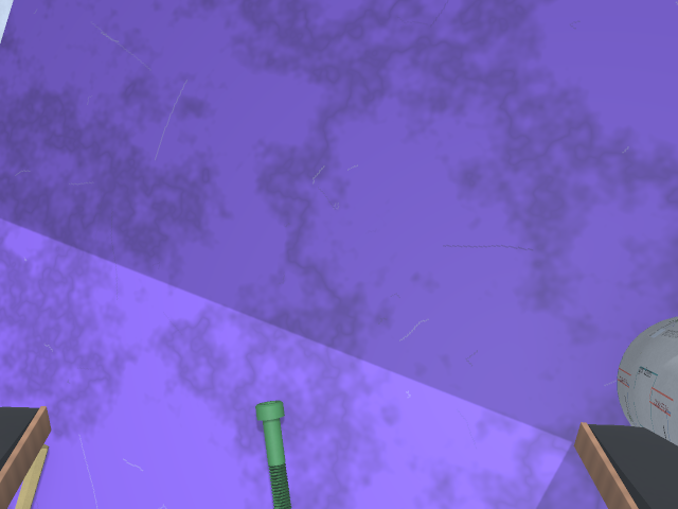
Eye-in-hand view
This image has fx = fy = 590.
Determine the distance from the bolt at (274, 451) to the spot at pixel (647, 401).
14.6 cm
What's the distance between the spot at pixel (488, 336) and the spot at pixel (501, 266)?
2.9 cm
Depth of the bolt at (274, 451) from the viewer?
25.4 cm
Distance of the spot at pixel (424, 251) from the lens?
25.3 cm
Guess how far the spot at pixel (488, 336) is from the lens.
24.4 cm
